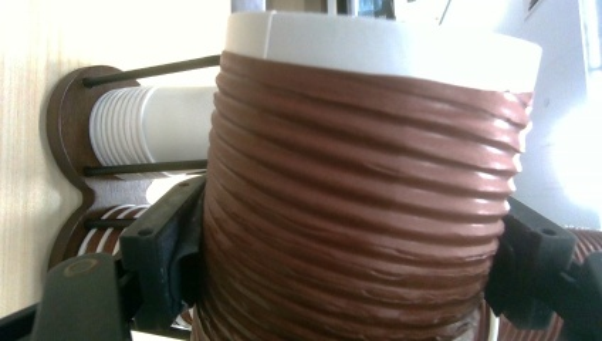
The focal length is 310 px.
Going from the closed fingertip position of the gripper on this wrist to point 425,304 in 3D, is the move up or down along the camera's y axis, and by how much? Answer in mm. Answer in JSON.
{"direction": "down", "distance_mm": 18}

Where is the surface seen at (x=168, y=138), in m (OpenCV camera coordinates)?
(-0.092, -0.024, 0.214)

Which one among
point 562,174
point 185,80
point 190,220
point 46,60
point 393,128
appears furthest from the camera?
point 562,174

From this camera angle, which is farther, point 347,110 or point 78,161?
point 78,161

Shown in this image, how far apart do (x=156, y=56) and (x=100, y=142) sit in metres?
0.14

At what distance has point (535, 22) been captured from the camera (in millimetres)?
2222

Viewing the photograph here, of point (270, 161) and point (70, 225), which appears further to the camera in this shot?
point (70, 225)

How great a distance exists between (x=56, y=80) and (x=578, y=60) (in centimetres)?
283.7

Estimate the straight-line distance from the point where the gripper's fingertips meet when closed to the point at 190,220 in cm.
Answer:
5.0

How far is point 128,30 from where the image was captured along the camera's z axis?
0.28m

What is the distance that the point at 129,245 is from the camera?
6.3cm

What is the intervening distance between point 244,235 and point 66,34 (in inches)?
9.79

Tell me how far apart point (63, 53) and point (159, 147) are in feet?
0.32

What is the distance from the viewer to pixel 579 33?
2.02 m

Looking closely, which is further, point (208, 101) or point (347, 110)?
point (208, 101)

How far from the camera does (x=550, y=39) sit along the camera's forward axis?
7.121ft

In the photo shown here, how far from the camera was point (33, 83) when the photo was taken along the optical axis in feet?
0.64

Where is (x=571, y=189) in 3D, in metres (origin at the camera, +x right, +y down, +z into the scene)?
(1.977, 0.126, 2.228)

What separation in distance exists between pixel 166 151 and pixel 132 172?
2.7 cm

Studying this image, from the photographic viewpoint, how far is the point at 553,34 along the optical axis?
2.15 m

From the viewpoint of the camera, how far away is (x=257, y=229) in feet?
0.19

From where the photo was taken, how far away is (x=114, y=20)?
0.860ft

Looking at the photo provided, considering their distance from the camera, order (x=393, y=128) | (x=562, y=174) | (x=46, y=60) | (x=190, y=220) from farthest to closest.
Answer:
(x=562, y=174) → (x=46, y=60) → (x=190, y=220) → (x=393, y=128)

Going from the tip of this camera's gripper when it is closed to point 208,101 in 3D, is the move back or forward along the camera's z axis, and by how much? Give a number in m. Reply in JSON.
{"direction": "forward", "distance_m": 0.101}

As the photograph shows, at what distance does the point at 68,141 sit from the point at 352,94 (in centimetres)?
22.8

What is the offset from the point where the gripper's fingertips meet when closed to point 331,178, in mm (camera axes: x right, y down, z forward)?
(-4, -7, -60)

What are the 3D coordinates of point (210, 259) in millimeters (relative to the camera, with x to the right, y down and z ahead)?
(-20, 20, 70)
